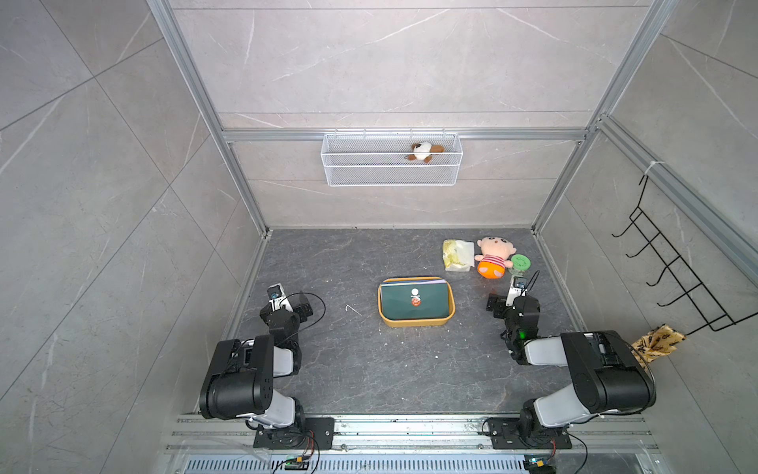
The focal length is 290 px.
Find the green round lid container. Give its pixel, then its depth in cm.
(521, 263), 104.9 cm
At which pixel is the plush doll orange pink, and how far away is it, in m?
(493, 262), 1.043 m
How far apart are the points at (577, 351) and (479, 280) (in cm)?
57.9
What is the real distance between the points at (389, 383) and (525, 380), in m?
0.398
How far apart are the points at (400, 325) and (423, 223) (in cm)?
48.6
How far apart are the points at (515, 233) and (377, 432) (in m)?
0.918
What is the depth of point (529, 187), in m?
1.118
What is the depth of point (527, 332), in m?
0.735
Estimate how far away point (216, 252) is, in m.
0.946
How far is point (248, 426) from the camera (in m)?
0.755
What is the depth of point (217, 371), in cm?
46.8
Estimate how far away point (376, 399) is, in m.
0.809
